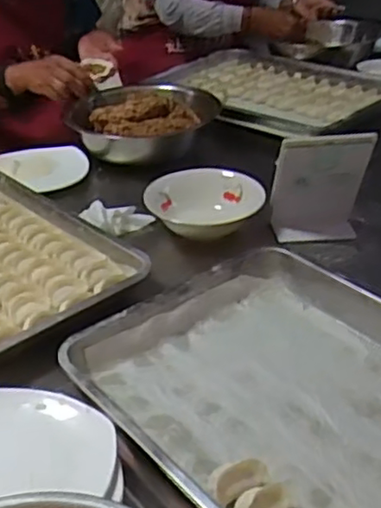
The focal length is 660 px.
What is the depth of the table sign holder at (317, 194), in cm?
89.8
